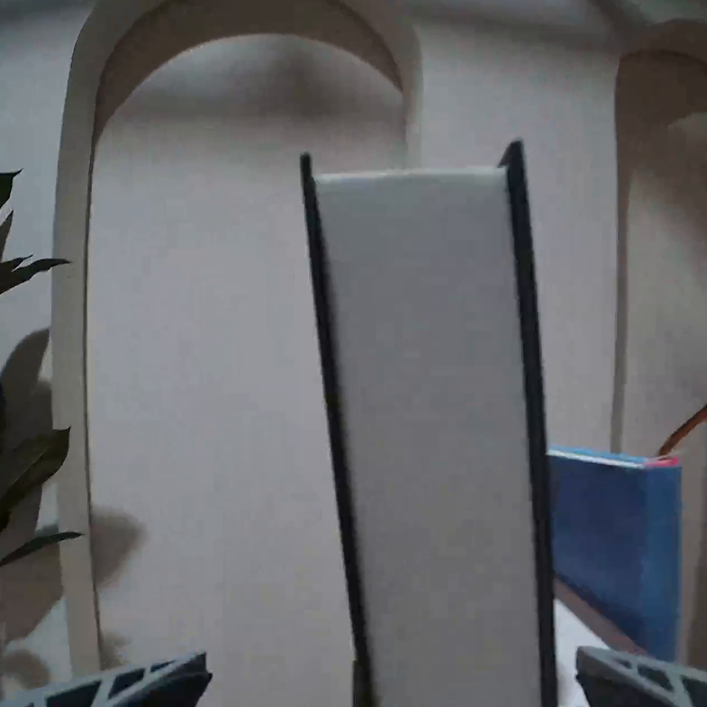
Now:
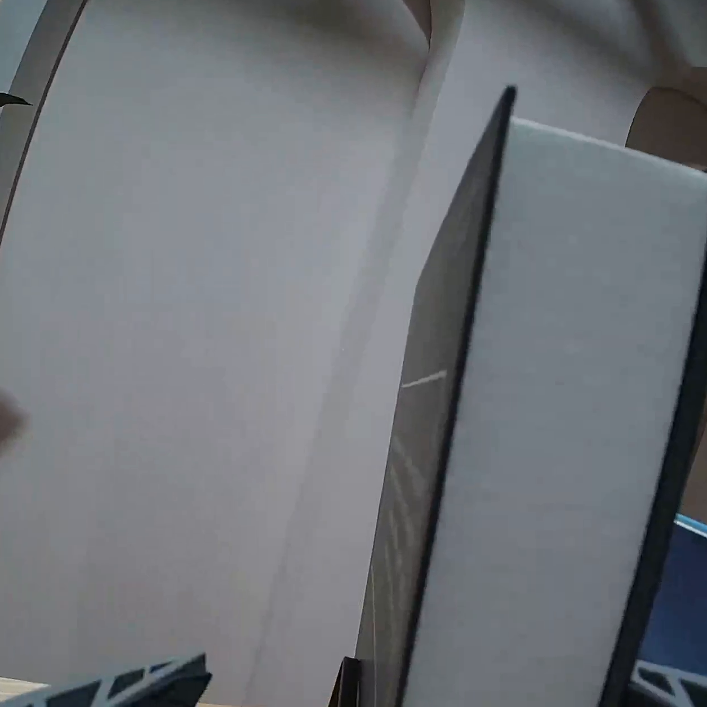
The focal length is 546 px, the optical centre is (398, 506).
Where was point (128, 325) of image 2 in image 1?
[212, 426]
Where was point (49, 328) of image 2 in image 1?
[146, 446]
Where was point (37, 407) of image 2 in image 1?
[152, 517]
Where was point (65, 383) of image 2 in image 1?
[170, 490]
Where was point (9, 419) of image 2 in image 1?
[130, 532]
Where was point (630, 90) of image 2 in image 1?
[603, 68]
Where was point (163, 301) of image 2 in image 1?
[235, 398]
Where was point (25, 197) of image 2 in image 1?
[96, 340]
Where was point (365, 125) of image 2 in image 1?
hidden
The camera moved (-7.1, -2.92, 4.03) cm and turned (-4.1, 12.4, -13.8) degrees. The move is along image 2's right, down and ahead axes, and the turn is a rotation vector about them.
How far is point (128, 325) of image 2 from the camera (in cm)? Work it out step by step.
Same point in image 1: (212, 426)
Lens distortion: too large to triangulate
Depth ≈ 117.1 cm
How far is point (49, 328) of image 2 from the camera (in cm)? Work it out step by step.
Same point in image 1: (146, 446)
Lens distortion: too large to triangulate
Depth ≈ 111.7 cm
